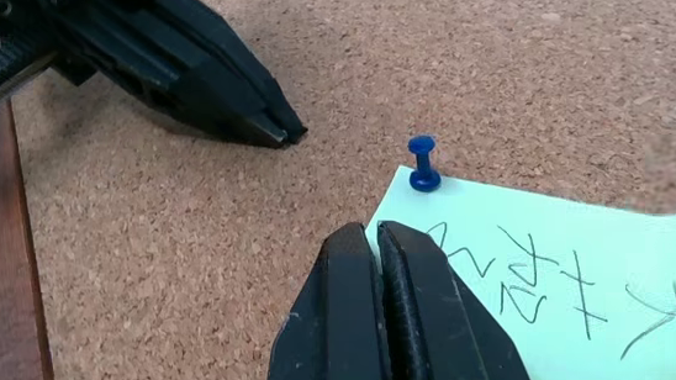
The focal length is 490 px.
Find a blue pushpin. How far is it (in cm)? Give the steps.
Location: (422, 164)
Opposite edges: (423, 134), (425, 191)
Apparent span = sqrt((425 - 423)^2 + (191 - 134)^2) = 57 px
Actual span ≈ 1.5 cm
Distance from the camera = focal length * actual span / apparent span = 490 * 1.5 / 57 = 12.9 cm
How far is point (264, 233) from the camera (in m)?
0.127
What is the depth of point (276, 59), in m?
0.180
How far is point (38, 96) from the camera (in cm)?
19.3
